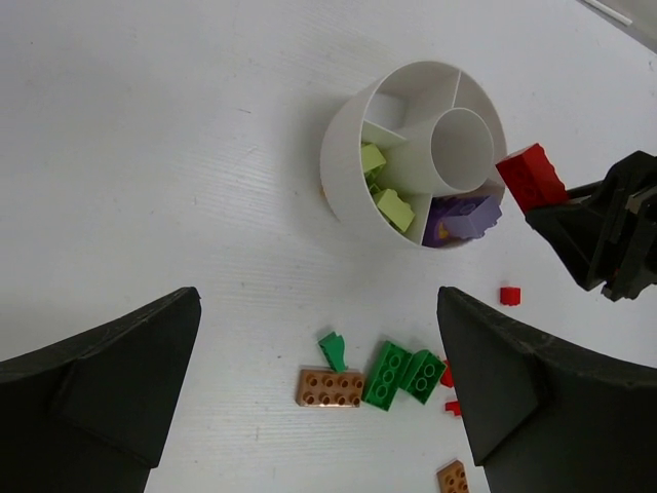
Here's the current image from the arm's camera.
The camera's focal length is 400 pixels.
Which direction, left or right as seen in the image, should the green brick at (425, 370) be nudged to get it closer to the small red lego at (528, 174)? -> right
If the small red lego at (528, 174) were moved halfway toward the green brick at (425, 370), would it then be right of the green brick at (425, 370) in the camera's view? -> yes
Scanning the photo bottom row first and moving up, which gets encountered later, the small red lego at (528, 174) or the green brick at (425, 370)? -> the small red lego
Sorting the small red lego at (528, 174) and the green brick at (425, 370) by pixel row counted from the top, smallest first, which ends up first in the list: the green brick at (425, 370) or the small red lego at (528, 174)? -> the small red lego
